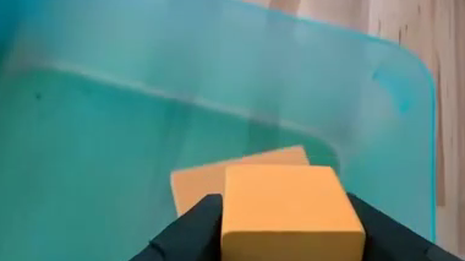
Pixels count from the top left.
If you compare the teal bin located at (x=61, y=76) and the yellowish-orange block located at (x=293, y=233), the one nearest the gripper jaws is the yellowish-orange block.
